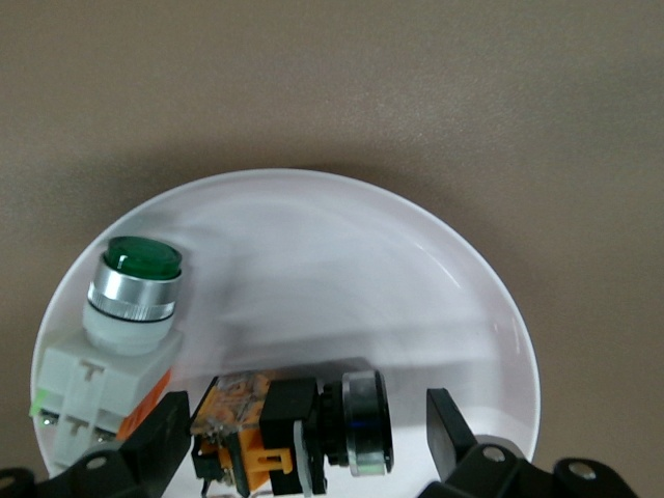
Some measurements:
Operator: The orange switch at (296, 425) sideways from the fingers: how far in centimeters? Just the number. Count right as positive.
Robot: -0.2
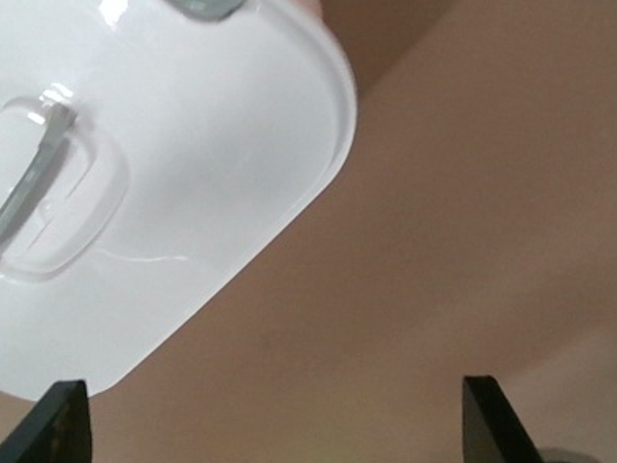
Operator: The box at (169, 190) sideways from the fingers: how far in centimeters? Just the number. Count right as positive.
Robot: -6.3
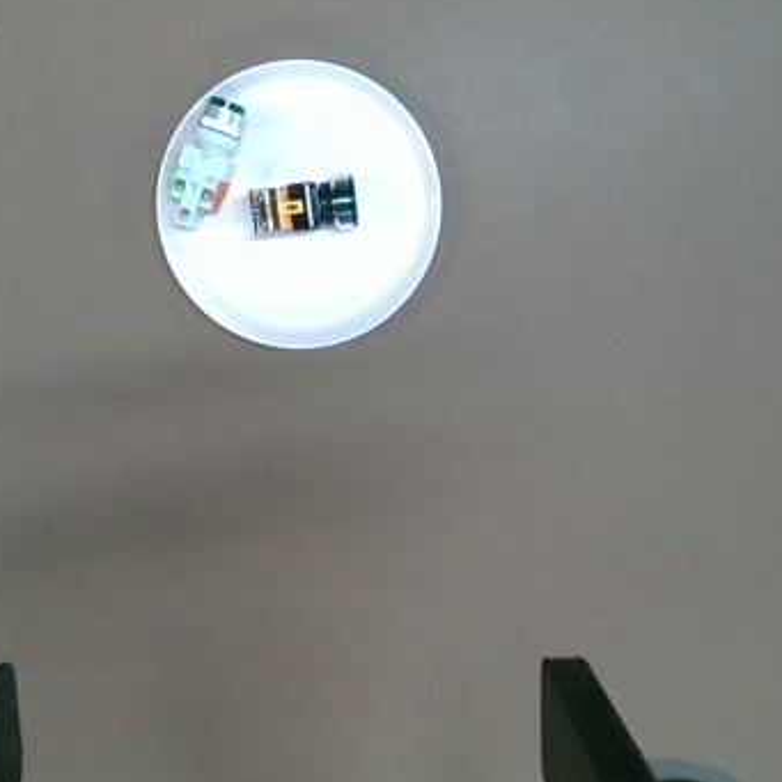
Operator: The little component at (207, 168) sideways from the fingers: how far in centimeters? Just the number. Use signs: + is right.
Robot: -6.7
